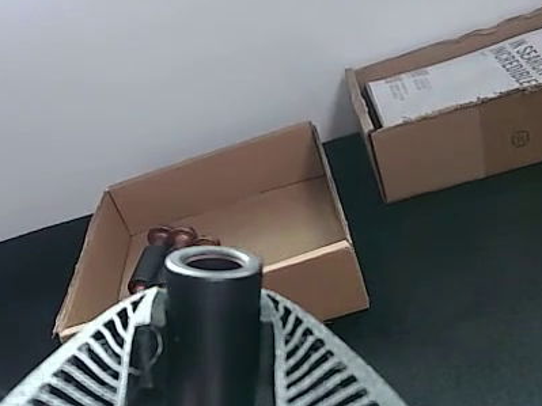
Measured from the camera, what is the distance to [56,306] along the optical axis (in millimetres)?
408

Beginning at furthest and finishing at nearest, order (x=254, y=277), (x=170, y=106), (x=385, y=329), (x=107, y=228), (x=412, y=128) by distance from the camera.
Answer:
(x=170, y=106)
(x=107, y=228)
(x=412, y=128)
(x=385, y=329)
(x=254, y=277)

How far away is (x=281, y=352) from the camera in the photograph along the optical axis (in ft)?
0.357

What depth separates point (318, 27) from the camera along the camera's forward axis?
44.0 cm

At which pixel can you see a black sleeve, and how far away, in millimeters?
[208,342], 115 millimeters

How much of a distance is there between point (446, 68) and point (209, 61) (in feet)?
0.545

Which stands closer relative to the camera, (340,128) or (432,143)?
(432,143)

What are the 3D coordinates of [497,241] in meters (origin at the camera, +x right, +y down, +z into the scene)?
(0.118, 0.020, 0.332)

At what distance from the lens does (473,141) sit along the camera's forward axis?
0.363 m

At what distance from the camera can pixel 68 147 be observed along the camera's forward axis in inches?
18.81

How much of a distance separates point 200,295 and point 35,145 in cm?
40.6

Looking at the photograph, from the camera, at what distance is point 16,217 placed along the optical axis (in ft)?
1.668

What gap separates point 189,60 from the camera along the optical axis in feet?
1.464

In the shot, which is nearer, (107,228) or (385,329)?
(385,329)

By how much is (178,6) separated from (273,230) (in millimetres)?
170

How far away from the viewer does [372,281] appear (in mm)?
335

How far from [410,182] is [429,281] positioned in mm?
75

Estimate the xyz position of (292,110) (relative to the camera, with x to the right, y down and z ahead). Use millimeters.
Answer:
(16, -70, 471)
